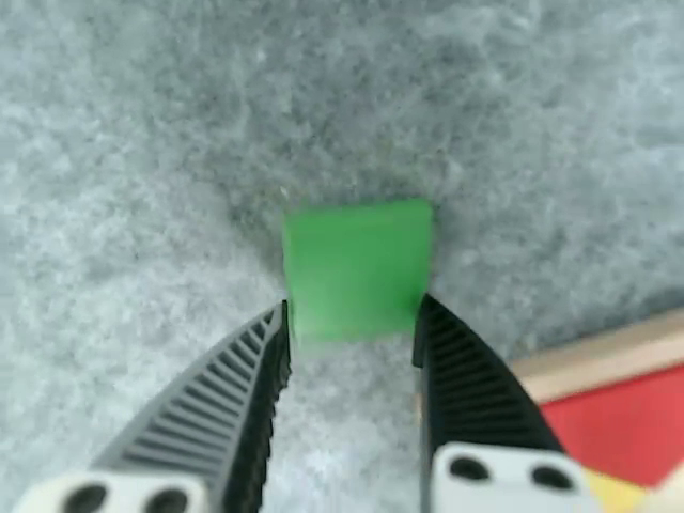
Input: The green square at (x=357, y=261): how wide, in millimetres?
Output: ~35mm
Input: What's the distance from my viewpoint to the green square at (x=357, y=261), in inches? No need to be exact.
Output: ~5in
